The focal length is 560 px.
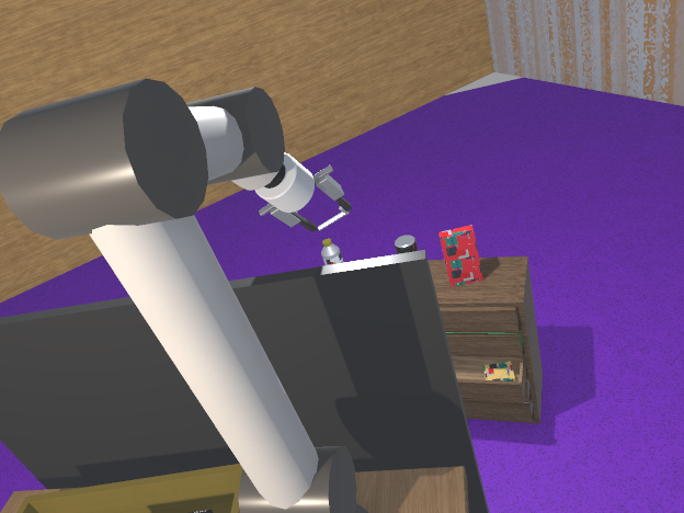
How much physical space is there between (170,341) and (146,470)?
2.247 feet

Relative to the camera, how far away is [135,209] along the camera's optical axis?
0.40 meters

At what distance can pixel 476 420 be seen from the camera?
1898 millimetres

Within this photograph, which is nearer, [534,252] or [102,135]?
[102,135]

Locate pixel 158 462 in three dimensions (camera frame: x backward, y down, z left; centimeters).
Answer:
(-103.2, 38.0, 33.9)

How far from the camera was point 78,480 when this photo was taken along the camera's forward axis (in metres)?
1.11

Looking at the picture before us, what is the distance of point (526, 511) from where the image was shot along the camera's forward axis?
1.60m

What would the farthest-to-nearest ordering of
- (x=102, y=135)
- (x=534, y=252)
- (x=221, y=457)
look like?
1. (x=534, y=252)
2. (x=221, y=457)
3. (x=102, y=135)

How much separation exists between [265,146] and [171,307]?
0.901 ft

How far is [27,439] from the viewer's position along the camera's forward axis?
3.429 ft

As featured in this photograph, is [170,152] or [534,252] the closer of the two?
[170,152]

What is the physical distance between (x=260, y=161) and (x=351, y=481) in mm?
413

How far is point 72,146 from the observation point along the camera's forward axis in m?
0.38

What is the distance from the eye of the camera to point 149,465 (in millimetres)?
1042

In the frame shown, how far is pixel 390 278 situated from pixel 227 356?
10.73 inches

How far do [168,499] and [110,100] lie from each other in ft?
2.39

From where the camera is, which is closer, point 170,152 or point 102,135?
point 102,135

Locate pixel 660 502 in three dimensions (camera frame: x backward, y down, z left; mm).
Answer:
(-1514, 668, -865)

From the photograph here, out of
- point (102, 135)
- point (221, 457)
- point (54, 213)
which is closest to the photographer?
point (102, 135)

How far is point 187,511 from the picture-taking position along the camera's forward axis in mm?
905

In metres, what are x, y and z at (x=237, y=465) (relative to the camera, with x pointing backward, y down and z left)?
(-0.861, 0.322, 0.161)

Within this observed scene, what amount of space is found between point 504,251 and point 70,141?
2.44m

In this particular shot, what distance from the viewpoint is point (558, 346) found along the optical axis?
2060mm
